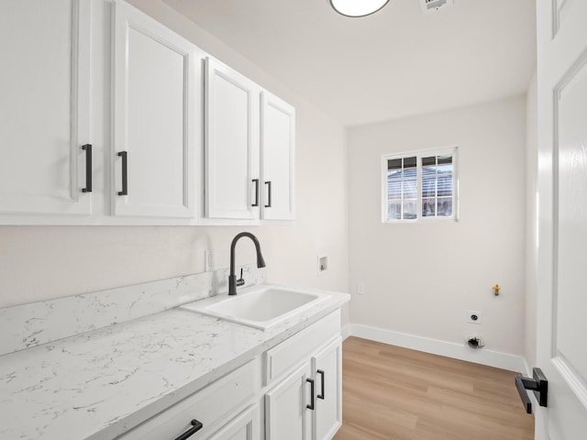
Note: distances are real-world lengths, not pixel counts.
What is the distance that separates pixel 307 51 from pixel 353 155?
69.2 inches

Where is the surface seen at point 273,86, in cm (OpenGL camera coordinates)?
(-16, 108, -239)

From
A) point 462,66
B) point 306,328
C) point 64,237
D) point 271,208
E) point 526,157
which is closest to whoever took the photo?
point 64,237

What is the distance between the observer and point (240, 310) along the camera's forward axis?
68.0 inches

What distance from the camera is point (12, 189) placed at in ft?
2.50

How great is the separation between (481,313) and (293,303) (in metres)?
2.16

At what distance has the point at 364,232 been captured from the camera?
352 cm

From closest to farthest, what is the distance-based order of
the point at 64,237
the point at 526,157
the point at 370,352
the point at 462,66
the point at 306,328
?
the point at 64,237 < the point at 306,328 < the point at 462,66 < the point at 526,157 < the point at 370,352

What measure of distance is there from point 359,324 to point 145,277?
9.02 ft

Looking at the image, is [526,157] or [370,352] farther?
[370,352]

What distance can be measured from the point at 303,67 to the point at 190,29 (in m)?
0.83

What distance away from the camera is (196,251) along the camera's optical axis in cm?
170

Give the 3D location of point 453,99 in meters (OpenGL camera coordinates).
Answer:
(1.50, 1.13, -2.76)

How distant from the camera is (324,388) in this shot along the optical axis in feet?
5.10

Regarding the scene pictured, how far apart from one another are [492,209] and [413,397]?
6.09 feet

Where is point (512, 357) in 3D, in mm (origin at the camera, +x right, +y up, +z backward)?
(2024, -1277, -2727)

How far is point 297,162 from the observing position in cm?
266

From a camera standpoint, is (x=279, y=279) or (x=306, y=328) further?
(x=279, y=279)

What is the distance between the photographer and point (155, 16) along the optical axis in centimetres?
152

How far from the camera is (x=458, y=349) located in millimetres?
2953

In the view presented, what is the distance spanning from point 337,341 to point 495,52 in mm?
2178

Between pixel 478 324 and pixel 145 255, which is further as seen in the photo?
pixel 478 324

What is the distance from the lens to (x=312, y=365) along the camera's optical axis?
1.46 m
